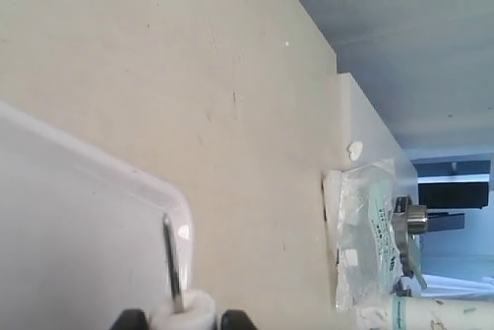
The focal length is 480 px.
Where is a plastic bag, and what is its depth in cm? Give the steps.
Location: (369, 258)
Endpoints: (369, 165), (369, 298)
Size in the image = 298 − 165 = 133 px
Actual size ≈ 21.4 cm
Distance from the camera = focal length × actual size ÷ size in the image = 480 × 21.4 ÷ 133 = 77.2 cm
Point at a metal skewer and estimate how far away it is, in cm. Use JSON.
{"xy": [169, 240], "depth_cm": 29.9}
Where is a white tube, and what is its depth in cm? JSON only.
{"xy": [450, 319], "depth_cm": 80.1}
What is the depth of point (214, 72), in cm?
39.4
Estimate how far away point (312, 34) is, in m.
0.688
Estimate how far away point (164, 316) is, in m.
0.120
